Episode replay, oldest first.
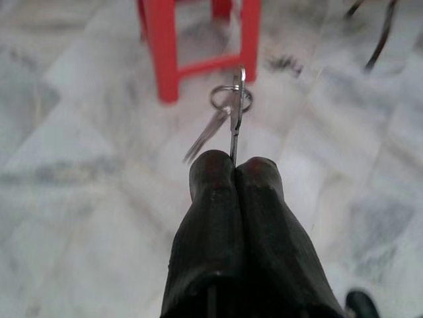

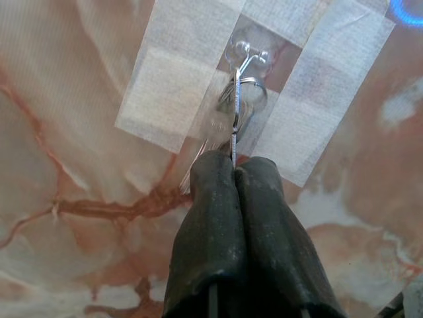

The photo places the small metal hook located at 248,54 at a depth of 11.6 cm.
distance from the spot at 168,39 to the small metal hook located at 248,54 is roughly 3.5 cm
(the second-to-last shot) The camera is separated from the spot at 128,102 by 85.2 cm.
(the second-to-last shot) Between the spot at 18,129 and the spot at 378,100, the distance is 115.1 cm.
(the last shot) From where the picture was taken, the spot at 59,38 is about 11.2 cm away.
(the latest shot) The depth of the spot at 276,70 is 11.9 cm.
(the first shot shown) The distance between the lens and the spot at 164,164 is 77.2 cm.
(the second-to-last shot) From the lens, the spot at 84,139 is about 80.6 cm away.
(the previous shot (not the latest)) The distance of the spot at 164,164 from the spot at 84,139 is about 26.1 cm.
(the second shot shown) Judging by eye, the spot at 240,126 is 12.9 cm from the camera.
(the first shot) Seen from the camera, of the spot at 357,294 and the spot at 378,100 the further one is the spot at 378,100.
